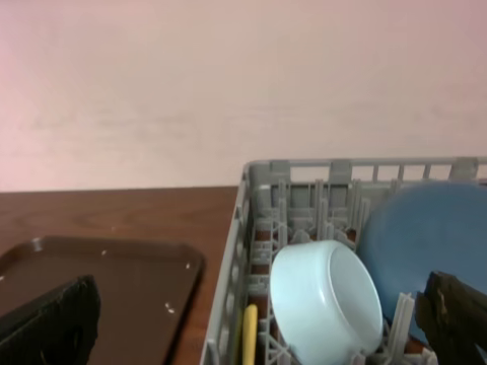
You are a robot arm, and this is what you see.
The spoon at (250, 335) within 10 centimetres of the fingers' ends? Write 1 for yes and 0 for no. 0
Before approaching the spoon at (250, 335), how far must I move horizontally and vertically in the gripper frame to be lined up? 0.6 centimetres to the left; 20.2 centimetres down
